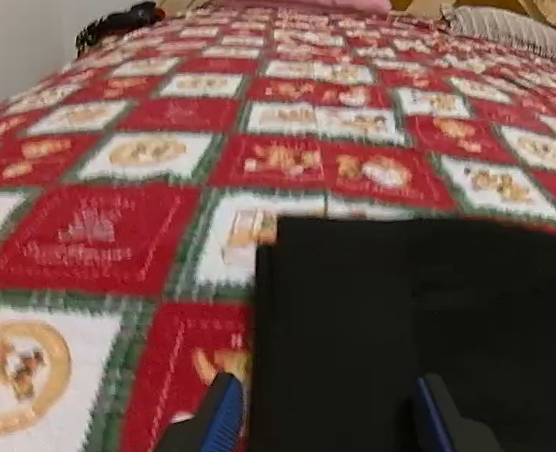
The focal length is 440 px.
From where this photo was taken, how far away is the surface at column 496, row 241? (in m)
0.173 meters
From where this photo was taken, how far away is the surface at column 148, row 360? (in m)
0.139 meters
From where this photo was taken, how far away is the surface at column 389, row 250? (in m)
0.164 meters
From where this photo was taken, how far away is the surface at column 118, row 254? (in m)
0.185 meters
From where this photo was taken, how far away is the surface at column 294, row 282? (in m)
0.149 meters
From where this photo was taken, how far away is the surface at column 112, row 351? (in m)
0.141 meters
